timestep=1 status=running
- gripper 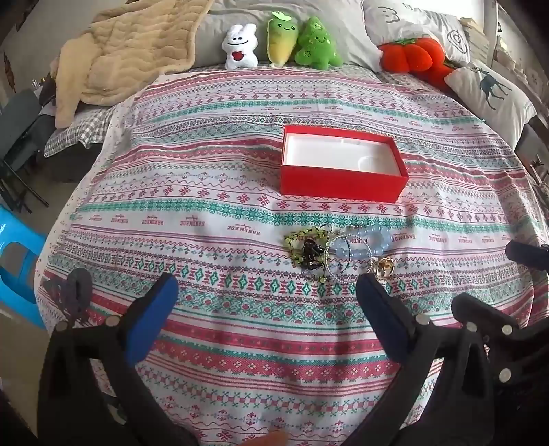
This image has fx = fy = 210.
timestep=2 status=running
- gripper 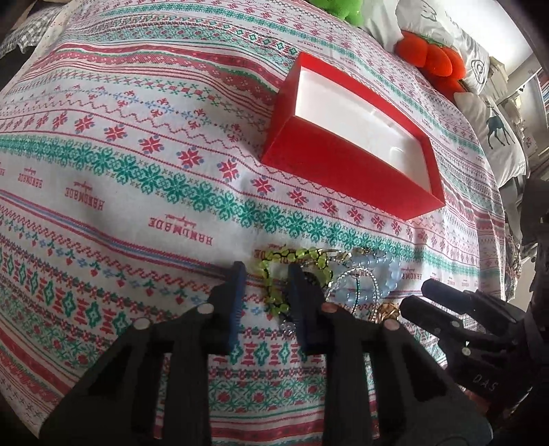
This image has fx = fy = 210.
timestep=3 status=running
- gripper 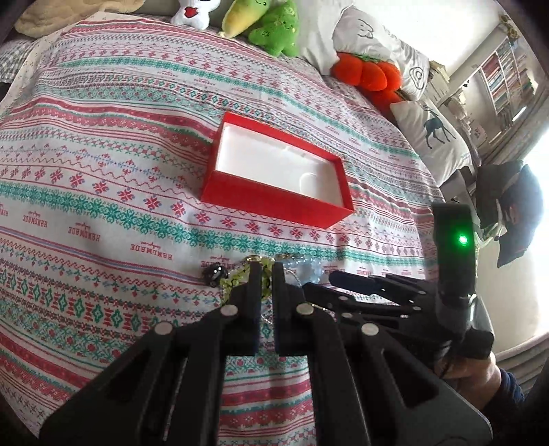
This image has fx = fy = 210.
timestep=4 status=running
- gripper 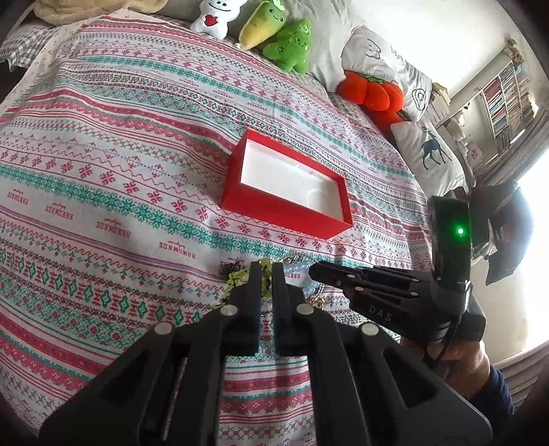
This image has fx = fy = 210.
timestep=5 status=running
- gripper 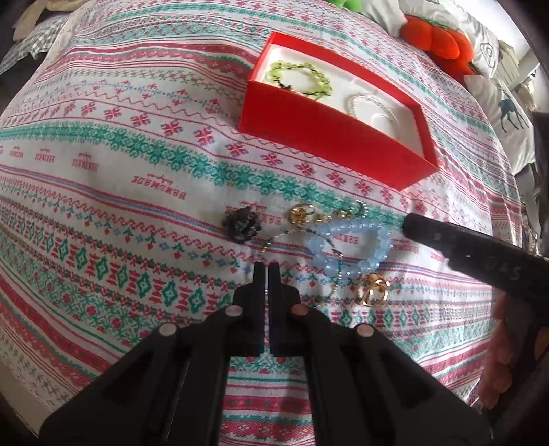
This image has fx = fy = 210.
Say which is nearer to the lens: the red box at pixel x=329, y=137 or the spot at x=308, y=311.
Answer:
The spot at x=308, y=311.
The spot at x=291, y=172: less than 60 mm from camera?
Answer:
Nope.
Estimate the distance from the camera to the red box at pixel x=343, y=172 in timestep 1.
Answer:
Approximately 244 mm.
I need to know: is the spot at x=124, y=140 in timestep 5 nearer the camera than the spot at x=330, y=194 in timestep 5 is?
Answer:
Yep.
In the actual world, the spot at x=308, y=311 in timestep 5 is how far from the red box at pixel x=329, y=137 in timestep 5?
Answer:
Approximately 125 mm.
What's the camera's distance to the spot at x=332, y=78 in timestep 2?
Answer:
Approximately 155 mm.
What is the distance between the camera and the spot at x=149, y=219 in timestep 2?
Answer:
Approximately 108 mm.
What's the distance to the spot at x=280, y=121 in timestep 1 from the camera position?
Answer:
Approximately 375 mm.
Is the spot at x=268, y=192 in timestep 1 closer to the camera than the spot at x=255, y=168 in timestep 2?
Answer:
Nope.
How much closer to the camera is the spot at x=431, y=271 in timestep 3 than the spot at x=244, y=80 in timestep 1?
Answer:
76 mm.
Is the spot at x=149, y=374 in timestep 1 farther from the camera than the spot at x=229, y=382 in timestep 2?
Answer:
Yep.
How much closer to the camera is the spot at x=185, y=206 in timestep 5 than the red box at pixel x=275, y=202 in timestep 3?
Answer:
93 mm.
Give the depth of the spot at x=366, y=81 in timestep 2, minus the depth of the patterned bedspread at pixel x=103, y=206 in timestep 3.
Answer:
101 mm.
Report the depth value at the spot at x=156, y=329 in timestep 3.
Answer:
Approximately 61 mm.
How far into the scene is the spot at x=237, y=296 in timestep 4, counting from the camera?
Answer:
Approximately 85 mm.
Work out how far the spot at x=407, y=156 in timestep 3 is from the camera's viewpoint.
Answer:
Approximately 472 mm.
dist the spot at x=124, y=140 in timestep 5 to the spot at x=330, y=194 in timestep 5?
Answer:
Approximately 166 mm.
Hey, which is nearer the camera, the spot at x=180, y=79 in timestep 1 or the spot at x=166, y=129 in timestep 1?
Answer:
The spot at x=166, y=129 in timestep 1.
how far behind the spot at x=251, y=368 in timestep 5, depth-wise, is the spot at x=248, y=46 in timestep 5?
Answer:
Approximately 74 mm.
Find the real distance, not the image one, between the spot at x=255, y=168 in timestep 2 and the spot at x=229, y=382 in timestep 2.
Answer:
Approximately 145 mm.
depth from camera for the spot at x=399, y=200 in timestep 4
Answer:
Approximately 523 mm.
